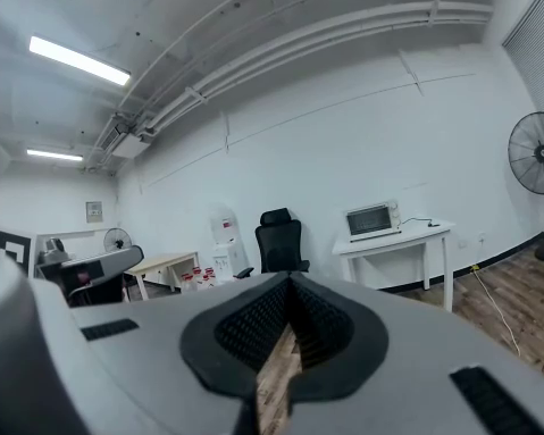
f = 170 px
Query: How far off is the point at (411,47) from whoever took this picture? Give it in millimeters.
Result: Somewhere near 993 millimeters.
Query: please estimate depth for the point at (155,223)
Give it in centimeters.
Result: The depth is 313.2 centimeters.
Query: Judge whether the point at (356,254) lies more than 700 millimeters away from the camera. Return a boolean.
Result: True
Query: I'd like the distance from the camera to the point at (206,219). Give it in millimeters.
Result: Roughly 2451 millimeters.
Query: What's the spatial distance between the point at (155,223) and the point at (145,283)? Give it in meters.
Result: Just about 1.555 meters.
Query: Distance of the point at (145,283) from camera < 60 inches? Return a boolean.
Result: False
